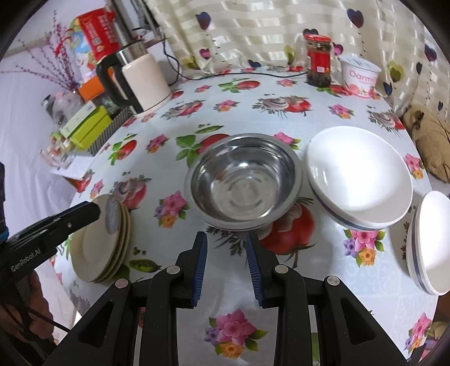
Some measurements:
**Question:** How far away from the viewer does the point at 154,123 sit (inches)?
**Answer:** 15.8

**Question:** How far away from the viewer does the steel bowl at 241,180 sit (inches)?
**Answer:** 8.8

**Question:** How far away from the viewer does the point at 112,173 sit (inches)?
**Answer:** 13.1

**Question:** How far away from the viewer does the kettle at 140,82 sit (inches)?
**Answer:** 14.7

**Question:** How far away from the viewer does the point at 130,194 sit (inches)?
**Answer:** 10.8

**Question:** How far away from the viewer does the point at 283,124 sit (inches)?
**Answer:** 10.5

